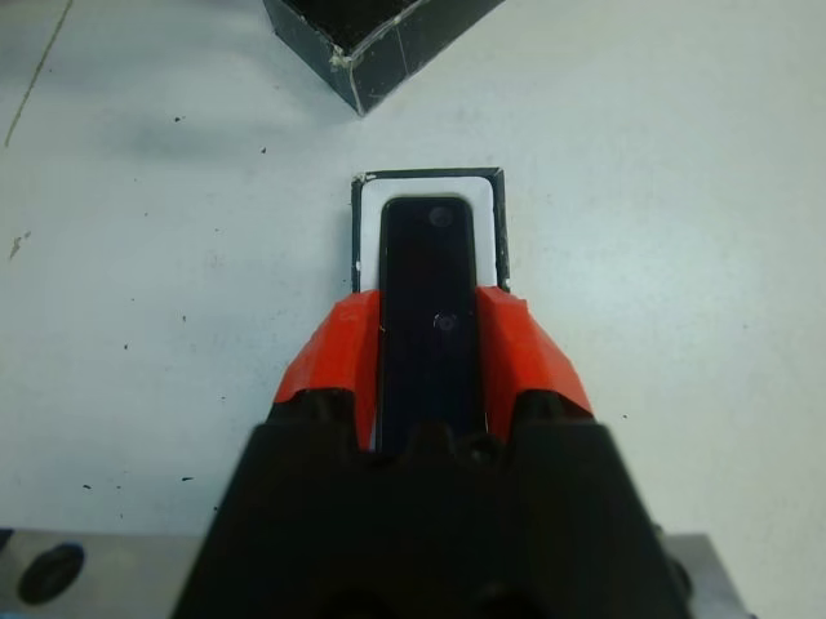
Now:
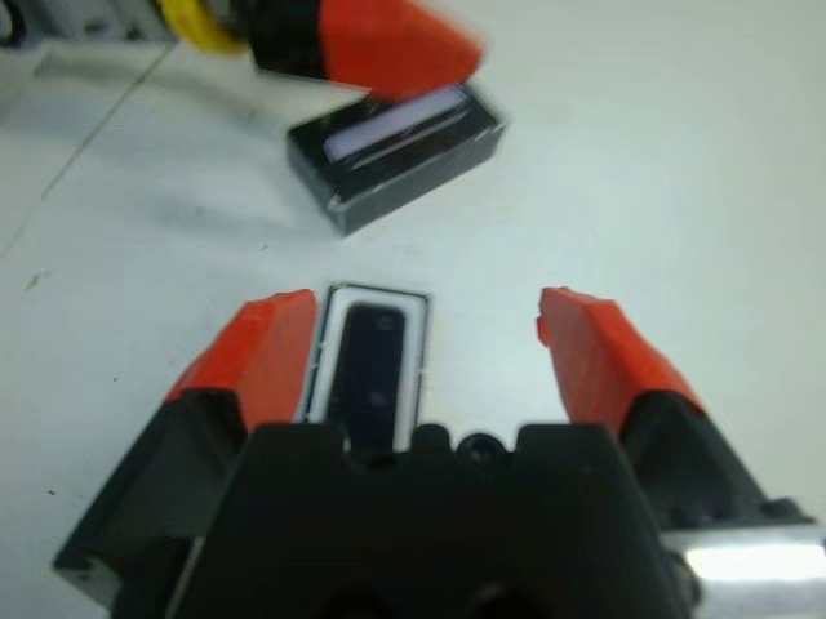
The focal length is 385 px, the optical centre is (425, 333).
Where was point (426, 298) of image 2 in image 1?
[493, 177]
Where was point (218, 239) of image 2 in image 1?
[207, 151]
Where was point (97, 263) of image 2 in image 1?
[78, 212]
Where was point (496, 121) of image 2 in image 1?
out of view
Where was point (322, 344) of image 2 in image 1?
[358, 265]
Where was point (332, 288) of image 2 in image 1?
[357, 183]
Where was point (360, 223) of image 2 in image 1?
[383, 92]
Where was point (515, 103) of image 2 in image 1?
out of view
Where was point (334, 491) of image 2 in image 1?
on the gripper
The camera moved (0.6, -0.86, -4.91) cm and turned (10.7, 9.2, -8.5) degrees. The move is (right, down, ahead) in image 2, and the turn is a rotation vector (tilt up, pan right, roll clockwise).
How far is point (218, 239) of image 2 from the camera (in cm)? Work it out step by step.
Match in image 1: (207, 151)
Lens distortion: small
Without the rotation = (207, 151) rotated by (-10.7, -9.2, 8.5) degrees = (165, 184)
Parallax in y = 184 − 239 = -55 px
Pixels from centre = 184 − 333 = -149 px
Depth = (focal length × move down − pixels from centre × move ahead) / parallax = (385 × (-0.86) − (-149) × (-4.91)) / (-55) = (-331.1 − 731.59) / (-55) = -1062.69 / (-55) = 19.3 cm
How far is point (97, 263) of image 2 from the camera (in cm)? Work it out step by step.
Match in image 1: (78, 212)
Lens distortion: small
Without the rotation = (78, 212) rotated by (-10.7, -9.2, 8.5) degrees = (-7, 214)
Parallax in x = -7 − 97 = -104 px
Pixels from centre = -7 − 425 = -432 px
Depth = (focal length × move right − pixels from centre × move ahead) / parallax = (385 × 0.6 − (-432) × (-4.91)) / (-104) = (231 − 2121.12) / (-104) = -1890.12 / (-104) = 18.2 cm
